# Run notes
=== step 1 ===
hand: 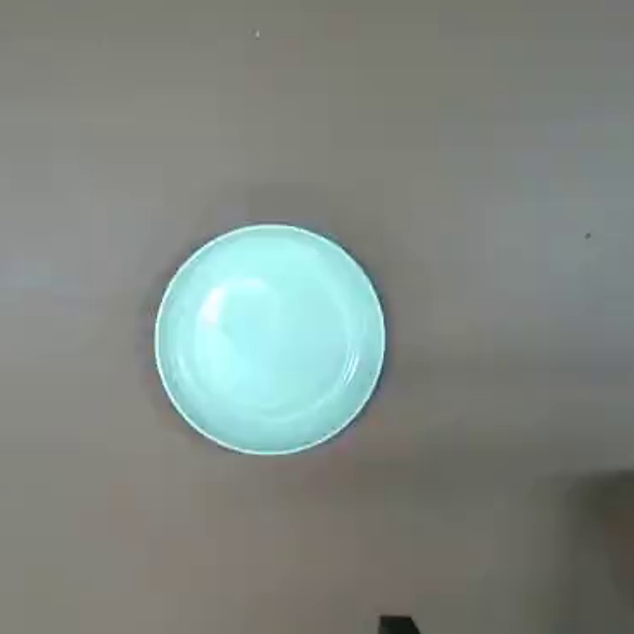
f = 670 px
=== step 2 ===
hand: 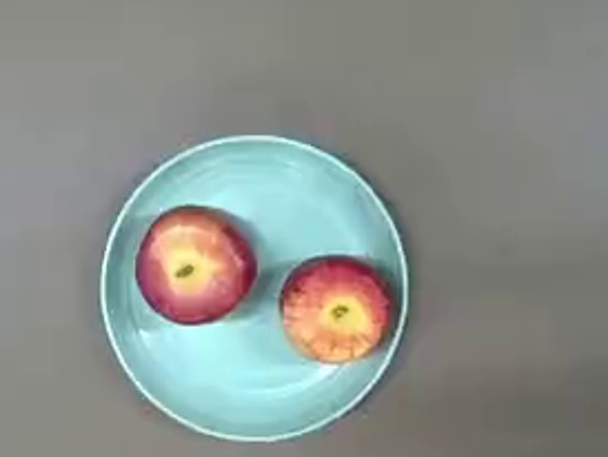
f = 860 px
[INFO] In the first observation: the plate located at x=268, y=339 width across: 0.202 m
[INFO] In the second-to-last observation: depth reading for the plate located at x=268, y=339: 0.597 m
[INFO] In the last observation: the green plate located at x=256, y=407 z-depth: 0.582 m
